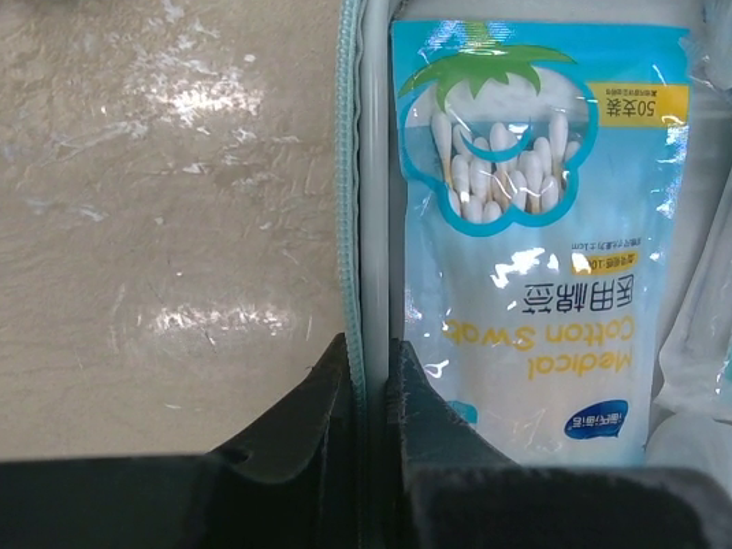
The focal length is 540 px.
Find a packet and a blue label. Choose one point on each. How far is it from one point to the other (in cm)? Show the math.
Packet: pixel (543, 133), depth ≈ 15.7 cm
Blue label: pixel (598, 420), depth ≈ 18.1 cm
Difference across the image ≈ 9.5 cm
Depth difference = 18.1 - 15.7 = 2.4 cm
Distance = √(difference across the image² + depth difference²) = √(9.5² + 2.4²) = 9.8 cm
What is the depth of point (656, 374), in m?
0.19
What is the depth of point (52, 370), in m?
0.19
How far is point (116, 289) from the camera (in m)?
0.18
